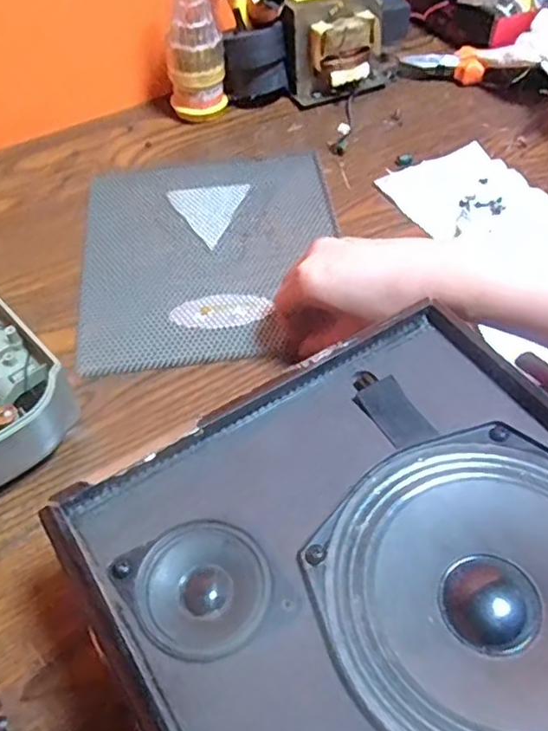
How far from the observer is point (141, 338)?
42.0 cm

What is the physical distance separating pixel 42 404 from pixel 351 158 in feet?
1.121

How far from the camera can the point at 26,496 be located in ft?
1.152

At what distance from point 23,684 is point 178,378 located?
190 mm

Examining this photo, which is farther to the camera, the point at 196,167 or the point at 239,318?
the point at 196,167

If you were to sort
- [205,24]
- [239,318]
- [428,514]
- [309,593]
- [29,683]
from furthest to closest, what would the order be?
[205,24] → [239,318] → [29,683] → [428,514] → [309,593]

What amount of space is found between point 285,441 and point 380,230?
268mm

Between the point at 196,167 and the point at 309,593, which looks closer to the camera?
the point at 309,593

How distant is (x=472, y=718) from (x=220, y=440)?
0.461 ft

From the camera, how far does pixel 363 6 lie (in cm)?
56.6

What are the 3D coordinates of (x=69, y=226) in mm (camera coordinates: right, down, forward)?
(-159, -108, 490)

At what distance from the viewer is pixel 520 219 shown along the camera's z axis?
0.478m

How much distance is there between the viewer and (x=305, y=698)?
0.210m

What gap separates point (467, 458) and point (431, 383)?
0.138 feet

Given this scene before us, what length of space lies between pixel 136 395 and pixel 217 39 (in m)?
0.325

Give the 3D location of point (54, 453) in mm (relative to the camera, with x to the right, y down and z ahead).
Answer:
(-130, 52, 369)

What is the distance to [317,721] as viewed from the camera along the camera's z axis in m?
0.205

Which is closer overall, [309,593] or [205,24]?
[309,593]

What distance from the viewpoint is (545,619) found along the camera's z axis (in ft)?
0.767

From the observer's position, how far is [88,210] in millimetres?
502

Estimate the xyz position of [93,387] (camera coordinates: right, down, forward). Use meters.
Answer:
(-0.115, 0.014, 0.395)

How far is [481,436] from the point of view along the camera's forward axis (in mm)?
268

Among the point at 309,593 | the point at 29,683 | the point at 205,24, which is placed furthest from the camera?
the point at 205,24
